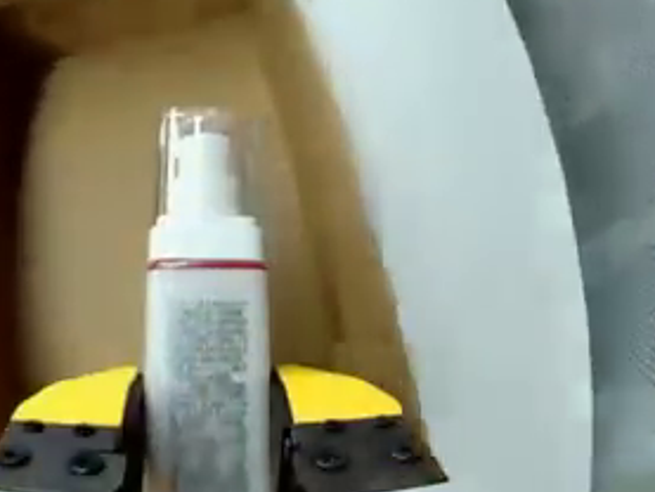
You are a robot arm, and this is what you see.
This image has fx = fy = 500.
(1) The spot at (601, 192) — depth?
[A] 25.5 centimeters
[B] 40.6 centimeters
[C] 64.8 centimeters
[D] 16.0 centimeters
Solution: [A]
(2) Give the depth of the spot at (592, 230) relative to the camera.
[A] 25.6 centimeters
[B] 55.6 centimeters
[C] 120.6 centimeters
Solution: [A]
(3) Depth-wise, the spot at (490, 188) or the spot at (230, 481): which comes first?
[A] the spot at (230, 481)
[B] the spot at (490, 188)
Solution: [A]
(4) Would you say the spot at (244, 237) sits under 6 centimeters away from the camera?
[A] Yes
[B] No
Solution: [B]
